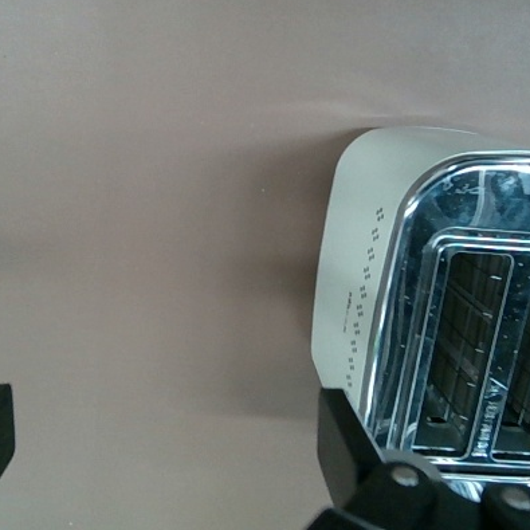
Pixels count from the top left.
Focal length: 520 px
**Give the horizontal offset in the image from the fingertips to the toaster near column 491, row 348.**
It's 7.4 in to the right.

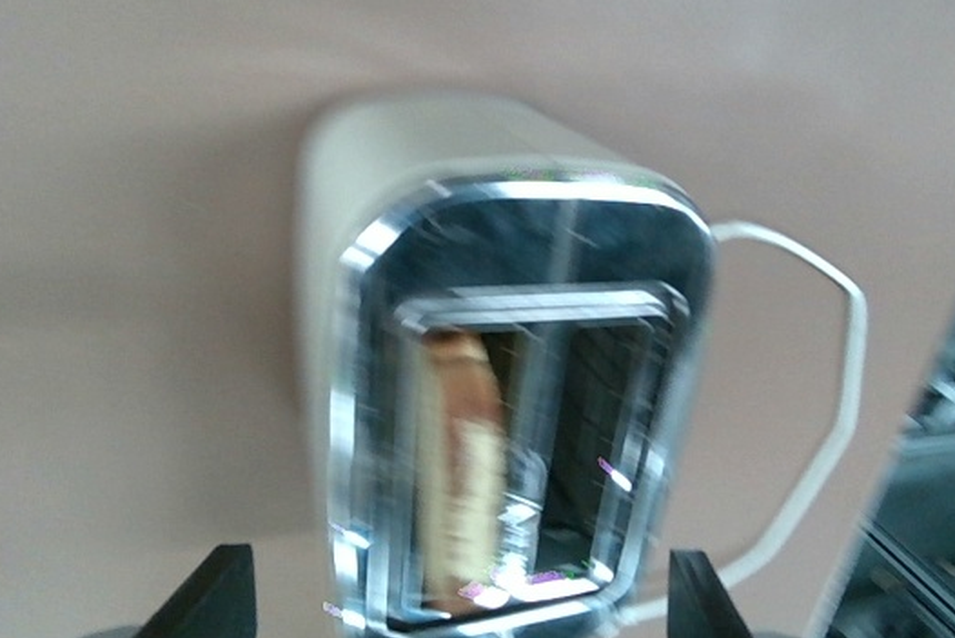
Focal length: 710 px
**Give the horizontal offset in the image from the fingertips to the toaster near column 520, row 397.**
It's 0.5 in to the right.

